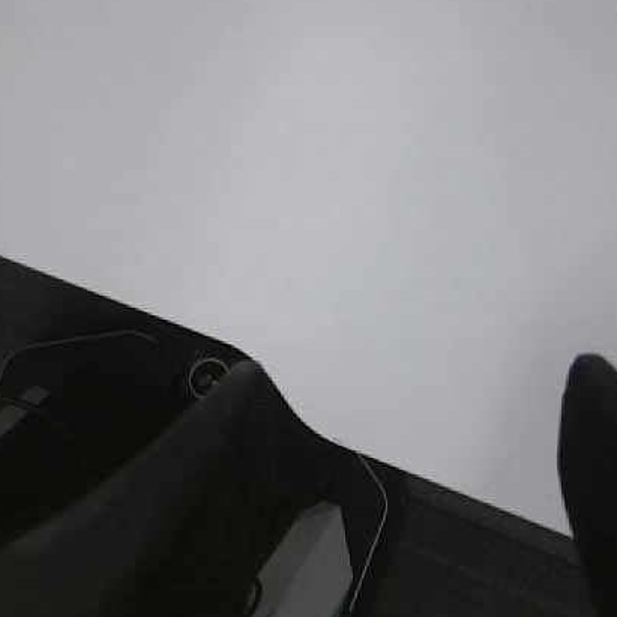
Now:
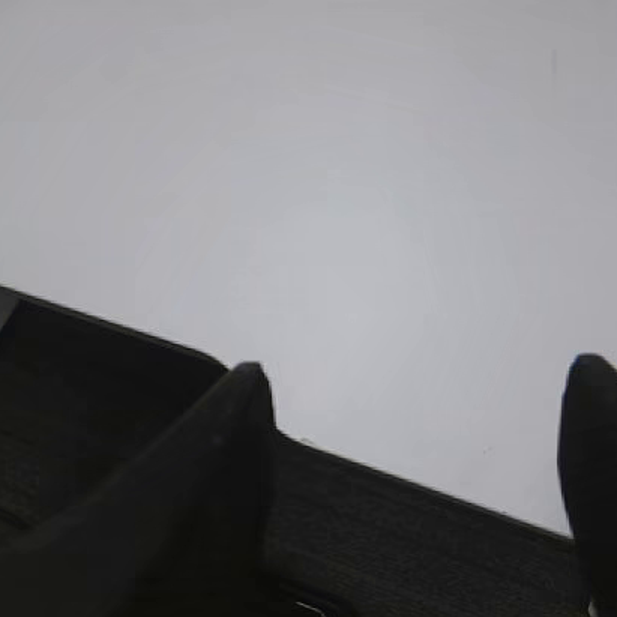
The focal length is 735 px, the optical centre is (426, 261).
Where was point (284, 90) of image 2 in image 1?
[298, 33]
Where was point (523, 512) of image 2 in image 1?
[535, 515]
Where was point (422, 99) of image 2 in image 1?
[457, 55]
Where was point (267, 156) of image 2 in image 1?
[283, 121]
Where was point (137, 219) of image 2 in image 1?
[146, 192]
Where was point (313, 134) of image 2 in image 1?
[333, 94]
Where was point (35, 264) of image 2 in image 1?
[43, 239]
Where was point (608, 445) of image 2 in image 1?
on the gripper
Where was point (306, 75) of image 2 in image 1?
[324, 13]
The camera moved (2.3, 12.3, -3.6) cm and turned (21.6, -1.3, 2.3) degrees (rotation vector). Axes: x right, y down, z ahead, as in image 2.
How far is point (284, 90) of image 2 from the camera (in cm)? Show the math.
In image 1: (298, 33)
Lens distortion: small
With the camera's turn undone = (298, 33) rotated by (-21.6, 1.3, -2.3) degrees = (317, 322)
Shift in y = 322 - 90 = 232 px
Pixels from centre = 322 - 261 = 61 px
Depth = (focal length * move down - pixels from centre * move ahead) / shift = (735 * 12.3 - 61 * (-3.6)) / 232 = (9040.5 - (-219.6)) / 232 = 9260.1 / 232 = 39.9 cm
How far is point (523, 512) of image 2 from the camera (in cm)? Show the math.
In image 1: (535, 515)
Lens distortion: small
With the camera's turn undone = (535, 515) rotated by (-21.6, 1.3, -2.3) degrees = (600, 888)
Shift in y = 888 - 512 = 376 px
Pixels from centre = 888 - 261 = 627 px
Depth = (focal length * move down - pixels from centre * move ahead) / shift = (735 * 12.3 - 627 * (-3.6)) / 376 = (9040.5 - (-2257.2)) / 376 = 11297.7 / 376 = 30.0 cm
